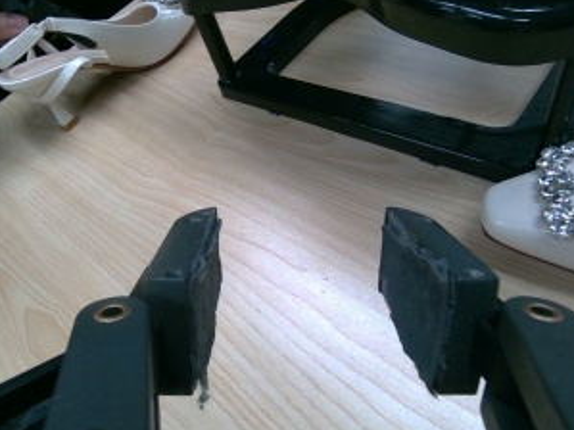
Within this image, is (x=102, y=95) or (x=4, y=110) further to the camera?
(x=4, y=110)

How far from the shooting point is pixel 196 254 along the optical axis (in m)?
0.078

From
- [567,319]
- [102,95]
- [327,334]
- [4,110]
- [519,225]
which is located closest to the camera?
[567,319]

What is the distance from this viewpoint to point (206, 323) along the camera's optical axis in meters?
0.081

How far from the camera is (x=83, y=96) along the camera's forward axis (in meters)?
0.436

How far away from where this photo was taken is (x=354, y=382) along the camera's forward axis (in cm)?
19.6

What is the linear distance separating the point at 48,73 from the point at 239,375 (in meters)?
0.324

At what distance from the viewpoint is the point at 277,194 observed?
0.279m

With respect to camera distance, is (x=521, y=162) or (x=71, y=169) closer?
(x=521, y=162)

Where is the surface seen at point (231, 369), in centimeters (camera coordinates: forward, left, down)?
(21.4, 2.9, 8.0)

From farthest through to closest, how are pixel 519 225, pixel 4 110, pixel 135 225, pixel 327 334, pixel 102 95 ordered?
pixel 4 110 > pixel 102 95 > pixel 135 225 > pixel 327 334 > pixel 519 225

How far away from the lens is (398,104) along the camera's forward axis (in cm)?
30.0

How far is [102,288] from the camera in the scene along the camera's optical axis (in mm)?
270

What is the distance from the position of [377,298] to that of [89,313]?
173 millimetres

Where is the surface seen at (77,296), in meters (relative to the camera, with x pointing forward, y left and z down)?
(0.272, 0.140, 0.055)

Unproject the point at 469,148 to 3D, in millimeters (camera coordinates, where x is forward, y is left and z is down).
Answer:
(244, -104, -38)

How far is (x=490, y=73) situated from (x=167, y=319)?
297mm

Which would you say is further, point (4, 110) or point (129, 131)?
point (4, 110)

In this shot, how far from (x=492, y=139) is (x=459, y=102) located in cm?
5.2

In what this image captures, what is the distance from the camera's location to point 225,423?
19.9cm

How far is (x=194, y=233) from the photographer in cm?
8.7

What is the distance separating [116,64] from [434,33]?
0.333 m

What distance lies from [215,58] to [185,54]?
0.110 meters
